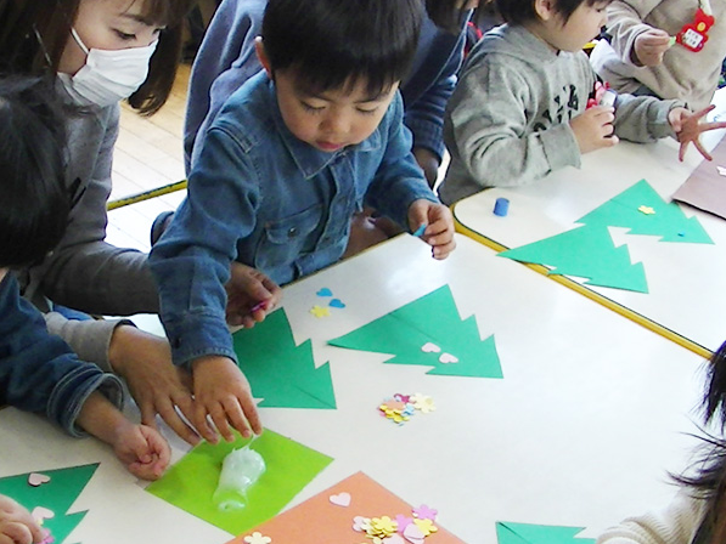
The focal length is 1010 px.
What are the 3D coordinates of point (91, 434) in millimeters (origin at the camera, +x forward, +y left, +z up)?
(1069, 291, -174)

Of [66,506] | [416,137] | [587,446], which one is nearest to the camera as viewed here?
[66,506]

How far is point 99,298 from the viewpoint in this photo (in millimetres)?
1492

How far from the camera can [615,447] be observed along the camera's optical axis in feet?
3.91

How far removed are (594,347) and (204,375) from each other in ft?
1.77

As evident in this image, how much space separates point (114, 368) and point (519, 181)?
0.83 m

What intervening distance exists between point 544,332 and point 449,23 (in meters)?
0.61

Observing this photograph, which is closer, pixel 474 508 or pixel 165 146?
pixel 474 508

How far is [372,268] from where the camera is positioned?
146cm

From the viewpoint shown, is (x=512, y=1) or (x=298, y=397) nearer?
(x=298, y=397)

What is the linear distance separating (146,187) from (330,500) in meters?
2.23

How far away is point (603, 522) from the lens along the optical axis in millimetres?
1081

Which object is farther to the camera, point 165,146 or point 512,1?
point 165,146

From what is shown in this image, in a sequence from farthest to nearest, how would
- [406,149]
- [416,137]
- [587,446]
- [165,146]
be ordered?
[165,146] → [416,137] → [406,149] → [587,446]

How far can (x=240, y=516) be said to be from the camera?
100cm

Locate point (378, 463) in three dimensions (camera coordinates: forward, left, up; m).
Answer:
(1.10, -0.02, -0.21)

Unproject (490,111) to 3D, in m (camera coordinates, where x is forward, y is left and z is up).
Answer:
(1.78, -0.22, 0.28)

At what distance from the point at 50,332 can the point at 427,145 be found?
3.04ft

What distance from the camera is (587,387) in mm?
1284

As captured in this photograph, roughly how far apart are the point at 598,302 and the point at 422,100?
62cm

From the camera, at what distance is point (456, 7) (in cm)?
168

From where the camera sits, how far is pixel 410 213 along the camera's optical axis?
151cm

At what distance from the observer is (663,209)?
1.77 m
